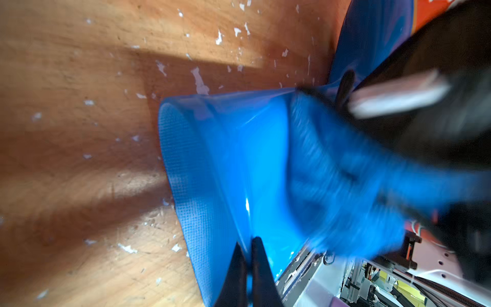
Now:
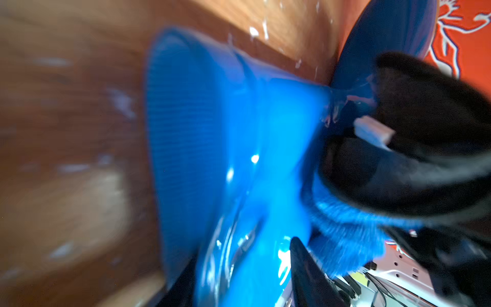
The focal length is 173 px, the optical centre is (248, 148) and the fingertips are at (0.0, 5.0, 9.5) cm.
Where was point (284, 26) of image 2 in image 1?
[262, 25]
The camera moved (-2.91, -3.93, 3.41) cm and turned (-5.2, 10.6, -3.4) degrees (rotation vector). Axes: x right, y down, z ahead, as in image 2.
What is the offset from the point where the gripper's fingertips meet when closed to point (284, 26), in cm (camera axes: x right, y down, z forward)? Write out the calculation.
In image 1: (262, 25)
Lens distortion: small
Corrected for the turn = (262, 25) rotated by (5.2, -10.6, 3.4) degrees = (238, 0)
Disparity in x = 238 - 284 = -46 px
Pixels from centre = 238 - 248 = -10 px
Depth = (focal length * move right - pixels from centre * move ahead) / disparity = (173 * (-2.91) - (-10) * 3.41) / (-46) = (-503.43 - (-34.1)) / (-46) = -469.33 / (-46) = 10.2 cm
Right of the camera ~ 2.1 cm
Down from the camera ~ -6.8 cm
Offset = (right, down, depth) - fingertips = (2.1, -6.8, 10.2) - (0.0, 5.0, 9.5) = (2.1, -11.8, 0.7) cm
Between the fingers? no
